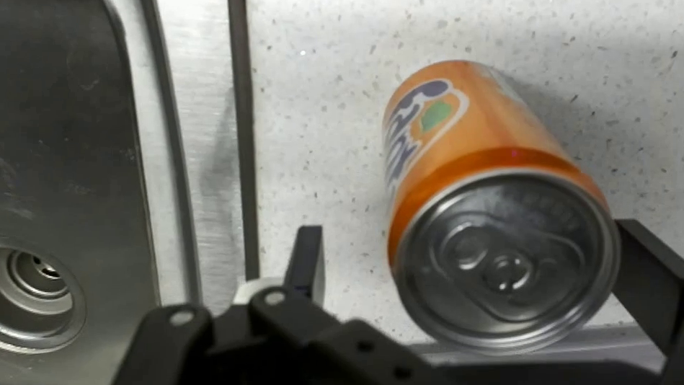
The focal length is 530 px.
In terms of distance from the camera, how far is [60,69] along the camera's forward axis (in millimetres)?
349

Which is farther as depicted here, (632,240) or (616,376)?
(632,240)

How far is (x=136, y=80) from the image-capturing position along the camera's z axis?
21.9 centimetres

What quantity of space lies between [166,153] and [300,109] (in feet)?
0.204

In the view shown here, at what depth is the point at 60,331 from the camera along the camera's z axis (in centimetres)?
46.8

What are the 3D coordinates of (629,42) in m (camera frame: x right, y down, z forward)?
(0.112, -0.058, 0.198)

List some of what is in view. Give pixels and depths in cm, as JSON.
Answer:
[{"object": "can", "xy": [471, 125], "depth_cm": 13.8}]

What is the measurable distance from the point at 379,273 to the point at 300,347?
15.8cm

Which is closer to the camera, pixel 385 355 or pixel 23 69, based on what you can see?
pixel 385 355

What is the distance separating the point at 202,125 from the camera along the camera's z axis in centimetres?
22.1

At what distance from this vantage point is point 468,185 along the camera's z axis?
119 millimetres

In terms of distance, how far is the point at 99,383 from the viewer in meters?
0.462

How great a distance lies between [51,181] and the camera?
1.279 feet

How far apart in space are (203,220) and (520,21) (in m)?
0.158

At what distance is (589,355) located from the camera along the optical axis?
254mm

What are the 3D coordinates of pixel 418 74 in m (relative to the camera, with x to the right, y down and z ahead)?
(0.029, -0.045, 0.199)

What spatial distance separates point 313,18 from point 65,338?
0.397m
